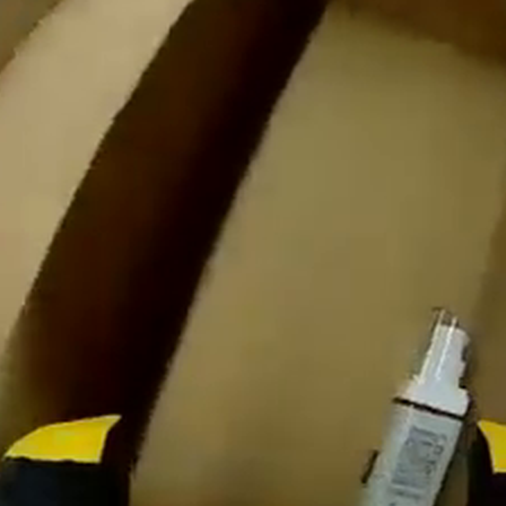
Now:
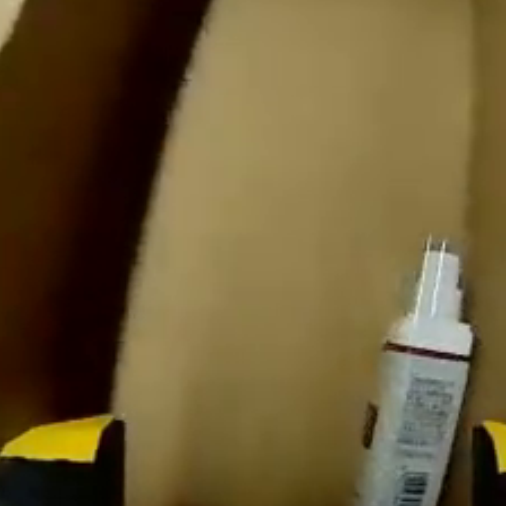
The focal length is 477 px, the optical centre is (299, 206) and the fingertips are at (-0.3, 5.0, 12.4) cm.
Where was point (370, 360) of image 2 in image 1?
[381, 412]
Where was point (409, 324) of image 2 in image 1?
[415, 383]
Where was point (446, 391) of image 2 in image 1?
[438, 443]
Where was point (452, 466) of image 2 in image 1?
[440, 498]
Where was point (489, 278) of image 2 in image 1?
[488, 353]
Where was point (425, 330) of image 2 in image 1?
[428, 390]
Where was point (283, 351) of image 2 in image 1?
[308, 395]
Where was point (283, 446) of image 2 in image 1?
[295, 476]
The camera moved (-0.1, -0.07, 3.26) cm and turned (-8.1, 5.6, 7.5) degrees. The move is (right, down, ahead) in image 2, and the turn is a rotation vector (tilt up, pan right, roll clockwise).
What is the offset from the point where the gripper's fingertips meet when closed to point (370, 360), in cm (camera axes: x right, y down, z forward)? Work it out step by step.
Match in image 1: (381, 412)
Lens distortion: too large to triangulate
Estimated depth ~ 17.2 cm
Right of the camera ~ 2.6 cm
Down from the camera ~ 5.8 cm
Offset = (right, down, depth) - fingertips = (2.6, 5.8, 17.2) - (-0.3, 5.0, 12.4) = (2.9, 0.8, 4.8) cm
Between the fingers? no
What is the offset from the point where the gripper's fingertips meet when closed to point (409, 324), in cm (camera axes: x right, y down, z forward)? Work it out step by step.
Match in image 1: (415, 383)
Lens distortion: too large to triangulate
Estimated depth ~ 15.2 cm
Right of the camera ~ 3.6 cm
Down from the camera ~ 3.9 cm
Offset = (right, down, depth) - fingertips = (3.6, 3.9, 15.2) - (-0.3, 5.0, 12.4) = (3.9, -1.1, 2.8) cm
Between the fingers? no
